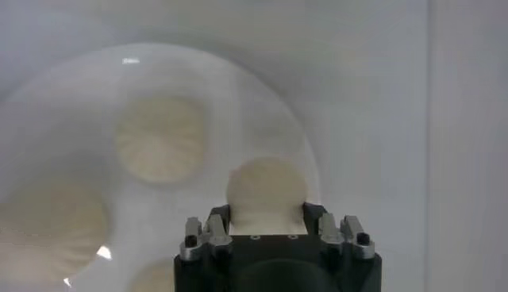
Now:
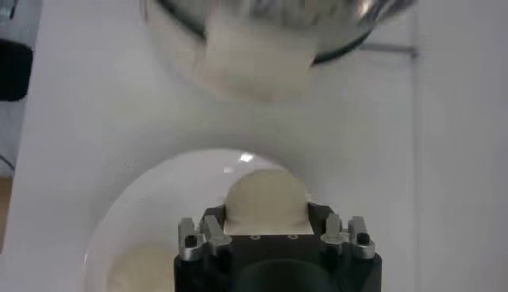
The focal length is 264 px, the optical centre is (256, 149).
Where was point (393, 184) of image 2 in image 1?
[403, 110]
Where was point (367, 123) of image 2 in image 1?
[374, 32]
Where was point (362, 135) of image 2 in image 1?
[367, 46]
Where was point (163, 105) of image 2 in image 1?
out of view
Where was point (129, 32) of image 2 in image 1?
out of view
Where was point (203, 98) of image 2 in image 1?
out of view
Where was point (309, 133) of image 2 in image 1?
[300, 37]
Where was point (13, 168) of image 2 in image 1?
out of view
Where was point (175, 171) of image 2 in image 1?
[110, 68]
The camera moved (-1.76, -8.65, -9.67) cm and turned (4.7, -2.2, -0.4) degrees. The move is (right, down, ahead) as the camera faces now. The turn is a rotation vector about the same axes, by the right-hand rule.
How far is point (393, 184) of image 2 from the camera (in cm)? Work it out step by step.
Match in image 1: (403, 110)
Lens distortion: small
With the camera's turn undone = (403, 110) rotated by (-4.7, 2.2, 0.4) degrees = (415, 132)
Parallax in y = 132 − 184 = -52 px
Pixels from centre = 132 − 149 = -17 px
Depth = (focal length × move down − pixels from centre × move ahead) / parallax = (264 × (-8.65) − (-17) × (-9.67)) / (-52) = (-2283.6 − 164.39) / (-52) = -2447.99 / (-52) = 47.1 cm
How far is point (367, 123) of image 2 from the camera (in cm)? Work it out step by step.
Match in image 1: (374, 32)
Lens distortion: small
With the camera's turn undone = (374, 32) rotated by (-4.7, 2.2, 0.4) degrees = (383, 56)
Parallax in y = 56 − 123 = -67 px
Pixels from centre = 56 − 149 = -93 px
Depth = (focal length × move down − pixels from centre × move ahead) / parallax = (264 × (-8.65) − (-93) × (-9.67)) / (-67) = (-2283.6 − 899.31) / (-67) = -3182.91 / (-67) = 47.5 cm
